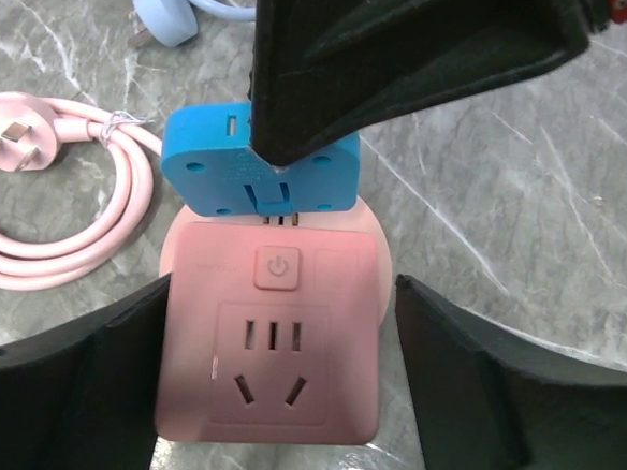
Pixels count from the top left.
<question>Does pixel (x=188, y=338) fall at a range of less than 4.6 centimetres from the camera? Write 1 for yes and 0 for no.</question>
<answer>0</answer>
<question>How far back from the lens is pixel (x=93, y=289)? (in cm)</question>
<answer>around 19.9 centimetres</answer>
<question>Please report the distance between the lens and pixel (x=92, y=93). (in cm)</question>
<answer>around 23.1 centimetres</answer>
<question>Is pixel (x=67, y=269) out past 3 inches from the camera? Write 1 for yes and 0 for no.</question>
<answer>1</answer>
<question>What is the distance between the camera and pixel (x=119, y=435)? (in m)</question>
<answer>around 0.095 metres</answer>
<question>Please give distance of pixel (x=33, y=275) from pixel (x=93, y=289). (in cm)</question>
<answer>around 2.8 centimetres</answer>
